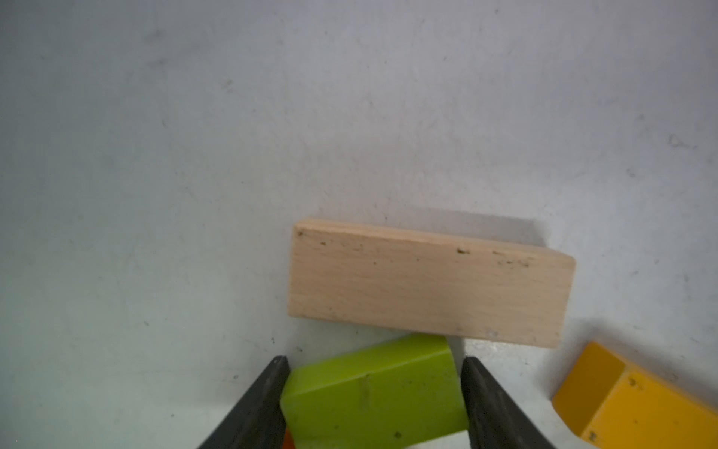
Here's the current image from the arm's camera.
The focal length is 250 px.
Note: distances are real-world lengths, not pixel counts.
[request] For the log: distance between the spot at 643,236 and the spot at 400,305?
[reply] Just about 8.8 centimetres.
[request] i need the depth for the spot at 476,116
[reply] About 8.1 centimetres from the camera.
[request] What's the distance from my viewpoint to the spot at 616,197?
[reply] Depth: 8.5 centimetres.
